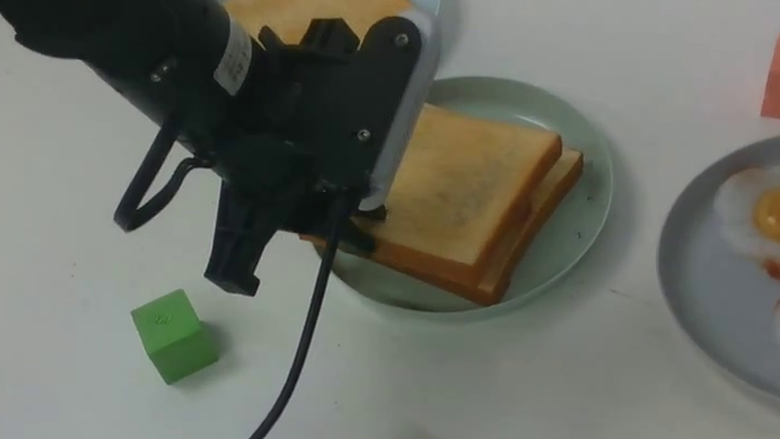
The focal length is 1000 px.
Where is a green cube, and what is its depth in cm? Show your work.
Position in the image: (180, 345)
Edge pixels: (155, 300), (194, 372)
Size in pixels = √((194 − 155)² + (372 − 300)²) = 82 px
Real size ≈ 4.8 cm
Distance from the camera = focal length × real size / size in pixels = 1000 × 4.8 / 82 = 58.5 cm
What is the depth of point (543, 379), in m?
0.547
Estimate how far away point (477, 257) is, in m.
0.550
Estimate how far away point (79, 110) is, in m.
0.750
